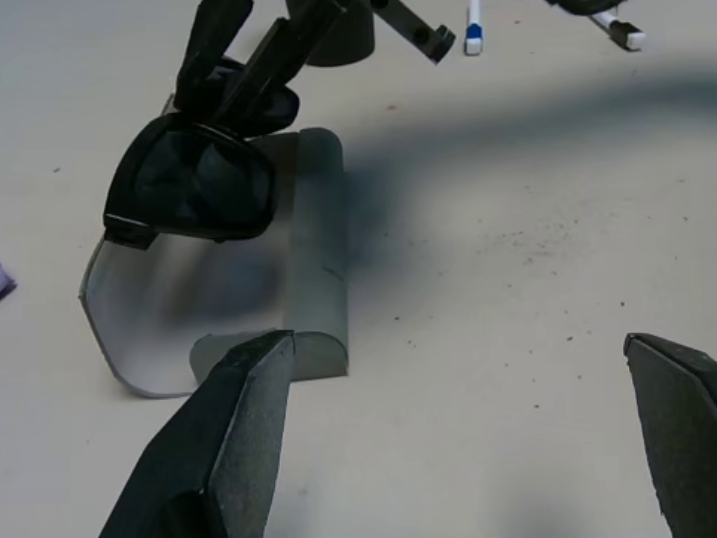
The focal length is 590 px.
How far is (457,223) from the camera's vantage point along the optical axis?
0.272 m

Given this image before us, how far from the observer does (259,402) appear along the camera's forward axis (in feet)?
0.333

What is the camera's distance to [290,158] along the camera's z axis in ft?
0.956

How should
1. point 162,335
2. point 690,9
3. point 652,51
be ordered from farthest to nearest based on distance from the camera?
point 690,9 > point 652,51 > point 162,335

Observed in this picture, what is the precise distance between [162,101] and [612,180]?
308 millimetres

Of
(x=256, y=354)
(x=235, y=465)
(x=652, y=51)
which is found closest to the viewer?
(x=235, y=465)

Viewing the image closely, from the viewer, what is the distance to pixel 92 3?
64.8 centimetres

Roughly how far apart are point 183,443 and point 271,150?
232 millimetres

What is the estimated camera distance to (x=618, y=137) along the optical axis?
31.1 centimetres

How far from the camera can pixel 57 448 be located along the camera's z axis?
208mm

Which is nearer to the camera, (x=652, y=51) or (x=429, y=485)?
(x=429, y=485)

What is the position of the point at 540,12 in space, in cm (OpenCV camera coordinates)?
(14.9, -20.9, 47.2)

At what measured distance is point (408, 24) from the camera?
0.824 feet

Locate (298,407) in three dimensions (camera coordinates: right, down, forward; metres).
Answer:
(-0.021, 0.049, 0.205)

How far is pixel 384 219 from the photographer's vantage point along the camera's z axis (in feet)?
0.928

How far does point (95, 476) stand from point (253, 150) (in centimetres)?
12.5

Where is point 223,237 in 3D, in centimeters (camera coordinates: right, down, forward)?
(-4.6, -1.1, 20.7)

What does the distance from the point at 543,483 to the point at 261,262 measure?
0.468 feet

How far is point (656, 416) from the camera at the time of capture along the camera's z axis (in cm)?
10.2

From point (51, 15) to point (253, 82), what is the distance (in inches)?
20.86

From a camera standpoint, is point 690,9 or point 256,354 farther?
point 690,9

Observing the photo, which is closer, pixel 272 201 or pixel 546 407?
pixel 546 407

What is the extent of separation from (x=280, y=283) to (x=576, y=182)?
0.508ft
